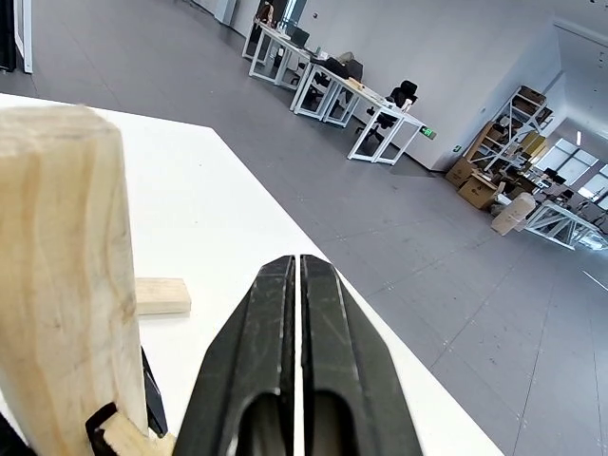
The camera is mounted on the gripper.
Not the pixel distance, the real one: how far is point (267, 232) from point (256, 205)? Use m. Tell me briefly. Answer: Straight-line distance, point (267, 232) to point (256, 205): 0.076 m.
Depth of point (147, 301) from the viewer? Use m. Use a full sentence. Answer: Point (147, 301) lies at roughly 0.280 m from the camera.
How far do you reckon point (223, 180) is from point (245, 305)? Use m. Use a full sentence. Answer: The distance separating point (223, 180) and point (245, 305) is roughly 0.520 m.
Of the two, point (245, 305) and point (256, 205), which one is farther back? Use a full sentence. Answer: Of point (245, 305) and point (256, 205), the one sitting further away is point (256, 205).
